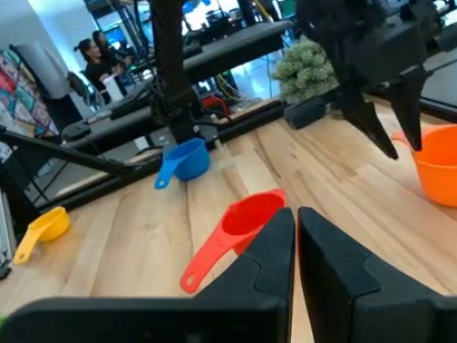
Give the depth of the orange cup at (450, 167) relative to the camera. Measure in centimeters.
about 32.7 cm
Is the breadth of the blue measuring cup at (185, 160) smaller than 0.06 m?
no
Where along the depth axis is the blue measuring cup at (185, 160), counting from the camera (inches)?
about 24.7 in
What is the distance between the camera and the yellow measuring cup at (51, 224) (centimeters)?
about 63.5 cm
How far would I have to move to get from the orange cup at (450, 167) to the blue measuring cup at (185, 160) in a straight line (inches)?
about 16.9 in
